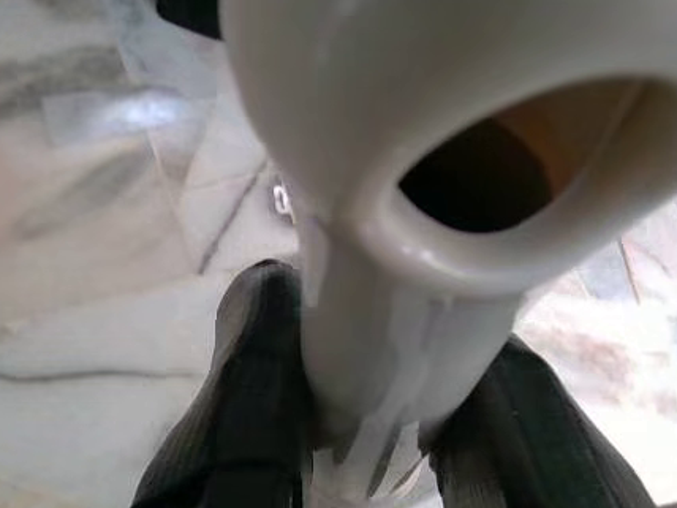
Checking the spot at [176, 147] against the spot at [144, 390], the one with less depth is the spot at [144, 390].
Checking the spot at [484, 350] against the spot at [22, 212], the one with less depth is the spot at [484, 350].
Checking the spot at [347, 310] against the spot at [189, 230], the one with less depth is the spot at [347, 310].
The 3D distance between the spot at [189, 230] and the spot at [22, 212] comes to 0.212 m.
